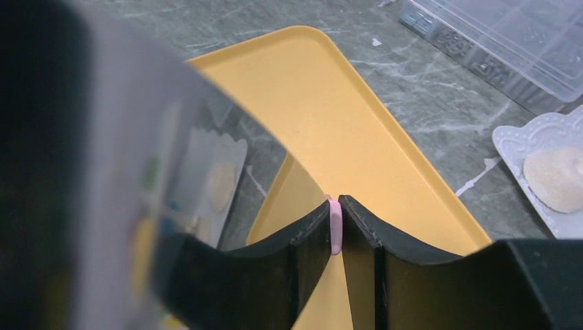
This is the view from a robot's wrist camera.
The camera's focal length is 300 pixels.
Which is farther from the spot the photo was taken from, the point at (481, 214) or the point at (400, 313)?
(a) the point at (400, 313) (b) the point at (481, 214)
(b)
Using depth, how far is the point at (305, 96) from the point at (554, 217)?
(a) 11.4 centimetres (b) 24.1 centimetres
(b)
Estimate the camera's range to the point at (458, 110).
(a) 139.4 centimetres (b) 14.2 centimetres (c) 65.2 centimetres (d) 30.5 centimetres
(d)
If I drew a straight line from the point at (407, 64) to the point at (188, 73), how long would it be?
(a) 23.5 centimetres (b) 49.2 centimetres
(a)
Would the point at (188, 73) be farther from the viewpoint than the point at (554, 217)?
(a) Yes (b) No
(a)
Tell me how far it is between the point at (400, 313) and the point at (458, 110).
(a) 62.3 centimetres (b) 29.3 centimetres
(b)
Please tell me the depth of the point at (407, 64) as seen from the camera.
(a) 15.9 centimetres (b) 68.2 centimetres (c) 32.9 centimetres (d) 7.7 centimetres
(c)
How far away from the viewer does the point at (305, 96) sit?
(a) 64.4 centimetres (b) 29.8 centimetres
(b)
